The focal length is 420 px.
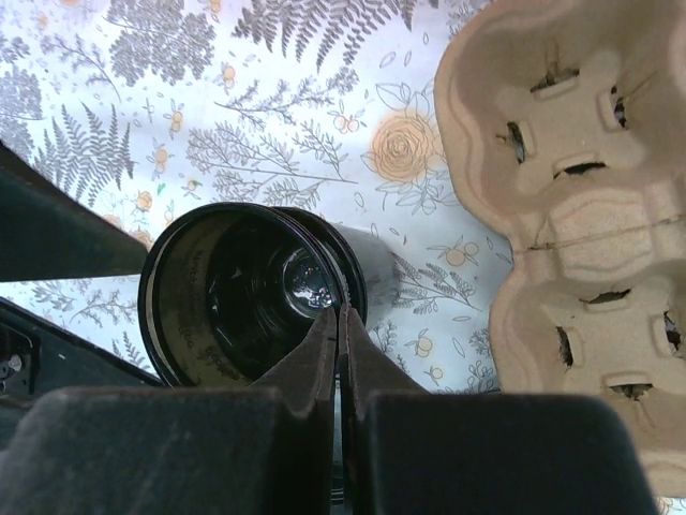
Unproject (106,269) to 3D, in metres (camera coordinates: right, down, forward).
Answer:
(-0.112, 0.004, 0.198)

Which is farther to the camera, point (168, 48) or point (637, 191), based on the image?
point (168, 48)

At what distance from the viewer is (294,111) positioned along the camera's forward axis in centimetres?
30.1

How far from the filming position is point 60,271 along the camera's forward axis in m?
0.197

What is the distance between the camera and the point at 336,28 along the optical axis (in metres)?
0.282

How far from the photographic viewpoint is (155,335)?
175 mm

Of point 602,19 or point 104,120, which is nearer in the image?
point 602,19

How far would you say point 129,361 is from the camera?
1.309ft

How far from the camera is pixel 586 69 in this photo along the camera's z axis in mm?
198

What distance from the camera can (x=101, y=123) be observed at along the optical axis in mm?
387

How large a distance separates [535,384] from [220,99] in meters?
0.293

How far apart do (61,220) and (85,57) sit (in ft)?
0.958

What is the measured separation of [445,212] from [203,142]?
0.666 feet

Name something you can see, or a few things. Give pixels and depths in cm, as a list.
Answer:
- flowered worktop [268, 97]: 30.9 cm
- takeout coffee cup [248, 290]: 21.2 cm
- brown pulp cup carrier [580, 214]: 17.0 cm

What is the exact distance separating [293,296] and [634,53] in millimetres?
191

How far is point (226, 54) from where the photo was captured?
0.321m

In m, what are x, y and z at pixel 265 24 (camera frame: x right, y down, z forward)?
(-0.057, -0.173, 0.305)

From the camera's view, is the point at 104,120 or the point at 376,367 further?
the point at 104,120
